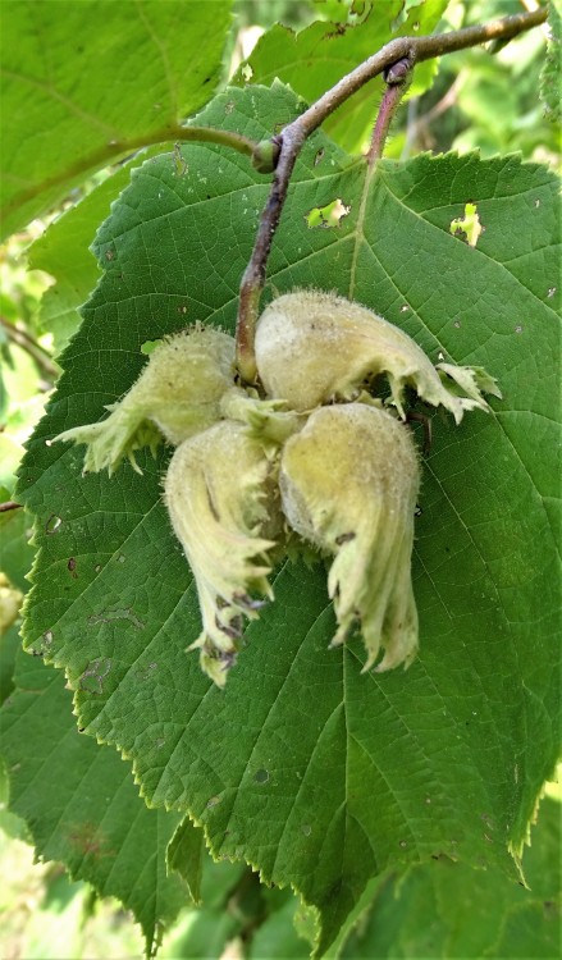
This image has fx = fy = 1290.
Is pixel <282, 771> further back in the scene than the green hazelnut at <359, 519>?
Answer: yes
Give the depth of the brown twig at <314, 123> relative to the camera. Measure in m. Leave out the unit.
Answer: 0.187
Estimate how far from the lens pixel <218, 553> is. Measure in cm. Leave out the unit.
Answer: 16.8
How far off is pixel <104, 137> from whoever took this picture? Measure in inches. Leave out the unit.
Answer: 7.4
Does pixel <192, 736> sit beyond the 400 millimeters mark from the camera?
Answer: no
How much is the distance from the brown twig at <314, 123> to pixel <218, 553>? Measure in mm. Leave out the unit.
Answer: 66
